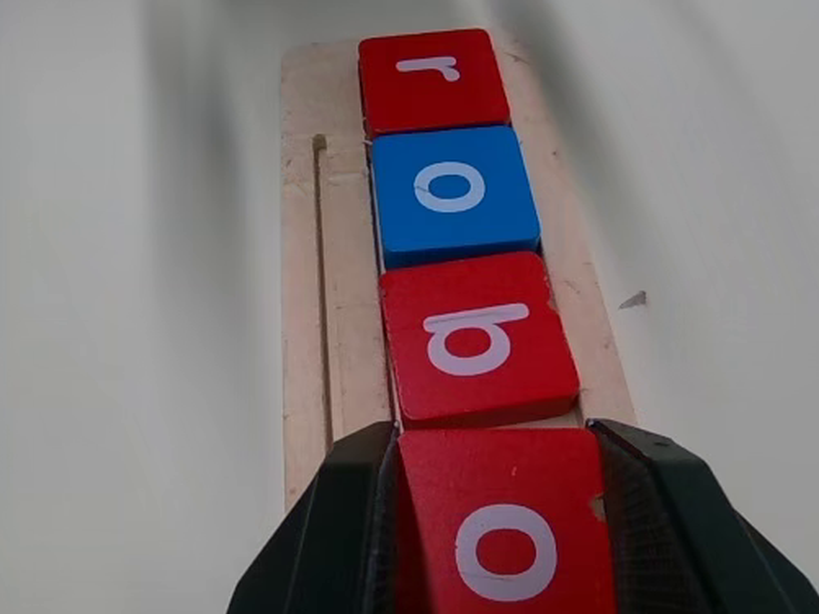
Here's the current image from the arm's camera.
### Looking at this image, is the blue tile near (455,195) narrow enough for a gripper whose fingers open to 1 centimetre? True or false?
False.

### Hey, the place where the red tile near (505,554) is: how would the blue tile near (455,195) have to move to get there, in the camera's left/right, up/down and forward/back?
Right by 0.5 centimetres; down by 5.8 centimetres; back by 3.4 centimetres.

